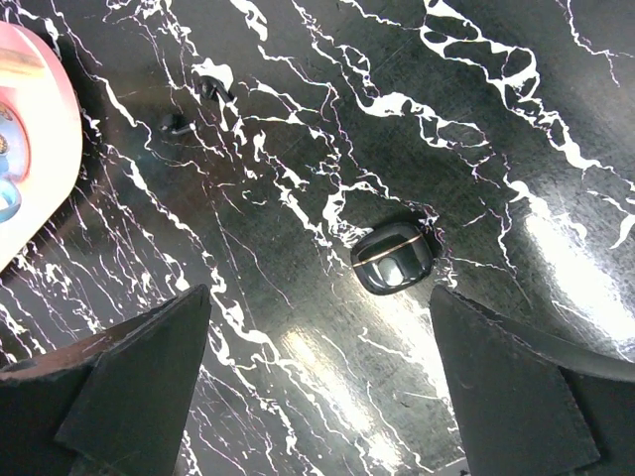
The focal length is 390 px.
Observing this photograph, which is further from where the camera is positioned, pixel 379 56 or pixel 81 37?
pixel 81 37

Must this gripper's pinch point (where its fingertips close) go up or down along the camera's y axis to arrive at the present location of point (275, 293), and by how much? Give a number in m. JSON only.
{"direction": "down", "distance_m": 0.023}

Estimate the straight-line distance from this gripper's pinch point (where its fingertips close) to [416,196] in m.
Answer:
0.141

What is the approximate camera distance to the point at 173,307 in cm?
11.6

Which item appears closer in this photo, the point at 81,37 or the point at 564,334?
the point at 564,334

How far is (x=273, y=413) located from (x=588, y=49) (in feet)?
1.174

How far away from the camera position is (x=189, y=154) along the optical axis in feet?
1.084

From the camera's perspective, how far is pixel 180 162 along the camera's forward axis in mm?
336

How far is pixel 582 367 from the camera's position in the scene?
0.225ft

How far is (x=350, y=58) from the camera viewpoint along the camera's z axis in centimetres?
26.0

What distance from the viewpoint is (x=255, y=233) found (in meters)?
0.322

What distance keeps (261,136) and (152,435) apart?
239 millimetres

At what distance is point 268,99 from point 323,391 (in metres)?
0.241

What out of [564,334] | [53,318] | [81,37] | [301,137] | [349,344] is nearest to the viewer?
[564,334]

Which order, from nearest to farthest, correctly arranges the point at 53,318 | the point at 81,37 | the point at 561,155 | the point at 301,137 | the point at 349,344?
the point at 561,155 < the point at 301,137 < the point at 349,344 < the point at 81,37 < the point at 53,318

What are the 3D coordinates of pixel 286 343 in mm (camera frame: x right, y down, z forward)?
(-30, 87, 335)

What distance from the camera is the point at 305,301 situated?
0.318m

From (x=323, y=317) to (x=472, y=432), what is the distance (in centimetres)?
21.0

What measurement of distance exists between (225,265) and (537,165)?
0.249m

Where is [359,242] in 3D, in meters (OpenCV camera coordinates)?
(0.027, 0.000, 0.270)

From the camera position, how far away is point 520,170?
9.26 inches

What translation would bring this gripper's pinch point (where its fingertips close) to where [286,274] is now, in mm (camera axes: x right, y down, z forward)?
(-27, 7, 170)

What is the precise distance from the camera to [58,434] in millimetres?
65

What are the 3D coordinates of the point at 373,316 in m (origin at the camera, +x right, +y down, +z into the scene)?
(0.040, 0.057, 0.297)

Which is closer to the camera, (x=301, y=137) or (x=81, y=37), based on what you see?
(x=301, y=137)

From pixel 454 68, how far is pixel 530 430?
21.9cm

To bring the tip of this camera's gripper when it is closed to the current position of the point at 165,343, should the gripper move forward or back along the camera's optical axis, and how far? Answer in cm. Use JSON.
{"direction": "back", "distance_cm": 4.1}
